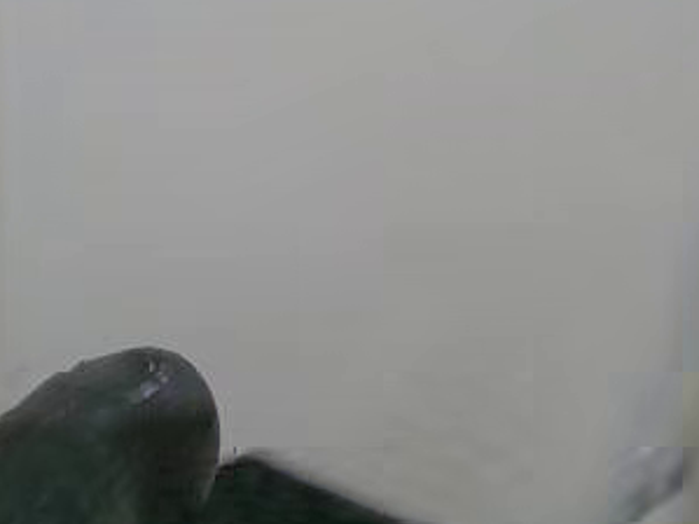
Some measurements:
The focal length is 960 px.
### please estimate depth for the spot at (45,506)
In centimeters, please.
approx. 6.5 centimeters

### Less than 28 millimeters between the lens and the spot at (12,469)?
no

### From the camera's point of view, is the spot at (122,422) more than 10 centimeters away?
no

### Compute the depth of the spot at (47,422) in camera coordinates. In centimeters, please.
approx. 7.5 centimeters

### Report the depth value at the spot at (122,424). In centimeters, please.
approx. 7.7 centimeters

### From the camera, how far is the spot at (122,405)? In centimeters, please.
approx. 8.0 centimeters

